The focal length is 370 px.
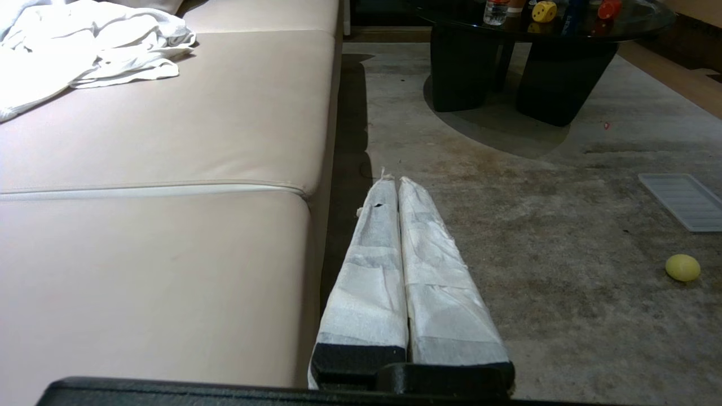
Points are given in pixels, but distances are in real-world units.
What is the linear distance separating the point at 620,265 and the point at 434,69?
3.154 ft

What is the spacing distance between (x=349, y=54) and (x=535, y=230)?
59.35 inches

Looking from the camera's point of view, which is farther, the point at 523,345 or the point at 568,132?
the point at 568,132

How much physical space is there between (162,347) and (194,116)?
1.494ft

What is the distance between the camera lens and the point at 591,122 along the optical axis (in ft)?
5.059

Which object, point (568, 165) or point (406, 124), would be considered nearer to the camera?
point (568, 165)

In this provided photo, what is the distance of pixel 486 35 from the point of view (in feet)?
3.591

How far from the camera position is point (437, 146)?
138.9 cm

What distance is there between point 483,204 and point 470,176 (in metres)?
0.146

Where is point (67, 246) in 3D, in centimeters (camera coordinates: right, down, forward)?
(-34.1, 4.5, 42.0)

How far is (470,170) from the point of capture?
127.7 centimetres

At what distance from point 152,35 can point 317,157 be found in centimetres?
61.2

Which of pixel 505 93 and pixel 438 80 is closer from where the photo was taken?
pixel 438 80

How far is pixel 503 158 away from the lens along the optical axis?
1.331 meters

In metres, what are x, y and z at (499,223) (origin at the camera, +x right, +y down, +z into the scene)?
(0.411, 0.046, 1.082)

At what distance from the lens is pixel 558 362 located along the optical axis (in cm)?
77.1

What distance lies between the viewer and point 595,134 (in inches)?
57.61

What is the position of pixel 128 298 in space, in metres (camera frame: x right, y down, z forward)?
(-0.237, 0.092, 0.368)

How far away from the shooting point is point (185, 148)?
584 mm

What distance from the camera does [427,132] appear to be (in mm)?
1467

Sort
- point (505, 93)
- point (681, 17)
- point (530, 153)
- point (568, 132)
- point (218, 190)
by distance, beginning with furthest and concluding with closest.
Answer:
point (681, 17)
point (505, 93)
point (568, 132)
point (530, 153)
point (218, 190)

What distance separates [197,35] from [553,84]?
1.285 metres

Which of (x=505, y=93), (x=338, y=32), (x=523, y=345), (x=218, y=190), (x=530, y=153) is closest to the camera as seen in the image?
(x=218, y=190)
